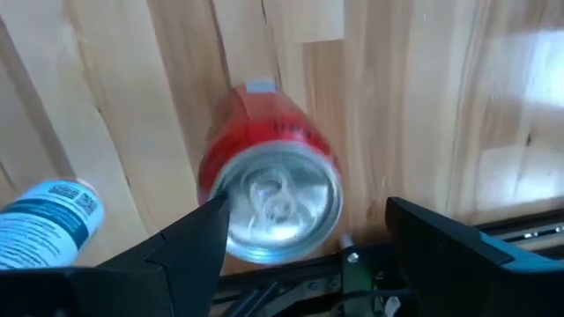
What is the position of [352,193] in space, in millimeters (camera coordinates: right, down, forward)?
(60, 31, 264)

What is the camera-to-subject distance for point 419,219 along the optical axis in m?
0.084

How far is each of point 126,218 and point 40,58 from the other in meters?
0.132

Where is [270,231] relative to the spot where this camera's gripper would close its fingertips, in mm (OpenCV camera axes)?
(-18, 12, 10)

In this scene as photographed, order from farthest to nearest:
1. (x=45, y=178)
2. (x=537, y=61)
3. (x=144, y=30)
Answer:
(x=537, y=61) → (x=45, y=178) → (x=144, y=30)

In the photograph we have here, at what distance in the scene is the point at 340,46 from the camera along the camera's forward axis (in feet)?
0.697

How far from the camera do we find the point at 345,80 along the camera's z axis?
0.732 feet

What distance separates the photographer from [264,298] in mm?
263

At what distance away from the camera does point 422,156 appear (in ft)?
0.853

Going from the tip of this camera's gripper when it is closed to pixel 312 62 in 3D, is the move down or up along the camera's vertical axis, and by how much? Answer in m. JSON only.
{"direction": "up", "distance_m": 0.091}

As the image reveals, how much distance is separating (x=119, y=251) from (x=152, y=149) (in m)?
0.105

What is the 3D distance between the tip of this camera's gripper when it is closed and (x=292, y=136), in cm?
2.8

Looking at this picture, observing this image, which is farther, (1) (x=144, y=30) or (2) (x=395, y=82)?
(2) (x=395, y=82)

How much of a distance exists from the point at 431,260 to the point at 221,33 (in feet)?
0.613

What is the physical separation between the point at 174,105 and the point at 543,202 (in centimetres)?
38.1

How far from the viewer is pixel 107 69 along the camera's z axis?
19.6 centimetres

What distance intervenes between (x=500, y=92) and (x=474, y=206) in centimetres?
11.6

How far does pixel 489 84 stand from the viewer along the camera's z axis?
0.792 feet

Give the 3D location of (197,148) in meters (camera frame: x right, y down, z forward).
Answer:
(-0.071, -0.009, 0.227)

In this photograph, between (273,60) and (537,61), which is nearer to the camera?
(273,60)

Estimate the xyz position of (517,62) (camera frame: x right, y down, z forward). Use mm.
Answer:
(193, -81, 238)

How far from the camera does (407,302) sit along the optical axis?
237 millimetres

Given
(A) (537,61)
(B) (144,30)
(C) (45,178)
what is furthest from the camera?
(A) (537,61)

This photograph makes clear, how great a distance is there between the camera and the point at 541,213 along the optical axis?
12.20 inches

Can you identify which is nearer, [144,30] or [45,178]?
[144,30]

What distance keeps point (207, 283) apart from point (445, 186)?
0.263m

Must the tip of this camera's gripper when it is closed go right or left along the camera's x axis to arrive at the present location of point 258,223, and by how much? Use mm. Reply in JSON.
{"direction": "left", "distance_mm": 22}
